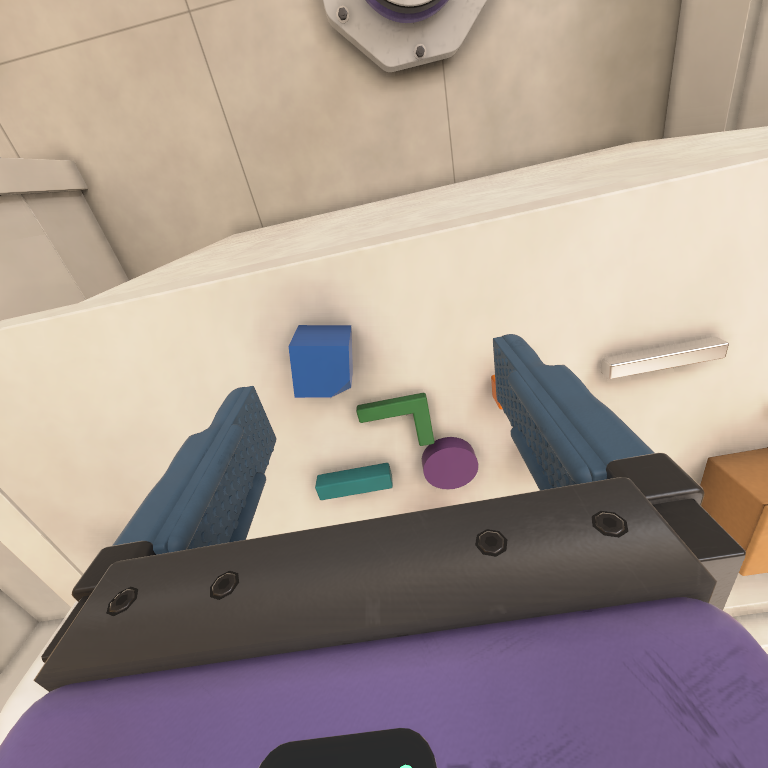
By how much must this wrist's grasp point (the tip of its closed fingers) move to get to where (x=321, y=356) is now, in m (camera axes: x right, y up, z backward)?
(-0.040, 0.022, -0.101)

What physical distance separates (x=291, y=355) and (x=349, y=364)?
0.039 meters

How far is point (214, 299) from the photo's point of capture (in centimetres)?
27.3

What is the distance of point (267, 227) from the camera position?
938 mm

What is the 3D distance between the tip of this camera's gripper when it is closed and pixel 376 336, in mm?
143

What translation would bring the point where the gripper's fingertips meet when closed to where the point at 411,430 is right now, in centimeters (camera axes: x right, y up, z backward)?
(2.7, -3.9, -18.3)

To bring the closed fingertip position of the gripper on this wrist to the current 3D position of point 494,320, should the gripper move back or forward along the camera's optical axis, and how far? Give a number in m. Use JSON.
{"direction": "forward", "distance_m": 0.134}

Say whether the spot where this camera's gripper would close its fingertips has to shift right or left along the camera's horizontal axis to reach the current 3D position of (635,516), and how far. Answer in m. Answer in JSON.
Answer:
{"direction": "right", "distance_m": 0.041}

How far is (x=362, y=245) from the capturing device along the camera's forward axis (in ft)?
0.877

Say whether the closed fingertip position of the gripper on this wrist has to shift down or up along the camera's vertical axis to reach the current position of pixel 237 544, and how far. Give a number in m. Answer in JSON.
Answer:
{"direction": "down", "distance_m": 0.026}

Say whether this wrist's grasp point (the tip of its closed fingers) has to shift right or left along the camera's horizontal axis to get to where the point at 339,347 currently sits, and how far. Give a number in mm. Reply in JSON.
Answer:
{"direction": "left", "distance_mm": 27}

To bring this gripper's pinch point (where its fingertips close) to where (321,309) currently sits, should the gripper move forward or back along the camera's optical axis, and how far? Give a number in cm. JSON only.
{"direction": "forward", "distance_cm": 12.6}

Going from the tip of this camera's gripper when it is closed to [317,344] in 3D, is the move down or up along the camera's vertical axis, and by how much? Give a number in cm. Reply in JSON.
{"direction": "up", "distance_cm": 3.0}

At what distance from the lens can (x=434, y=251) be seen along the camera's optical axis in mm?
262

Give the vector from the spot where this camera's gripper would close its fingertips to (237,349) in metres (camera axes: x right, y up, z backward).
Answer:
(-0.112, 0.030, -0.140)

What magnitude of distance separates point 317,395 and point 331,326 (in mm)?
54

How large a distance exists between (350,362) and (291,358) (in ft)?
0.139

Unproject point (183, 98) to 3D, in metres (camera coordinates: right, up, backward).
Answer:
(-0.446, 0.635, -0.836)

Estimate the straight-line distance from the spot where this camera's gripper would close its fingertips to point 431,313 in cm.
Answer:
14.7

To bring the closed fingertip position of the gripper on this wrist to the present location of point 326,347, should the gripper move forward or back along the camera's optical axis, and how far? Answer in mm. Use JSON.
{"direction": "forward", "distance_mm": 98}
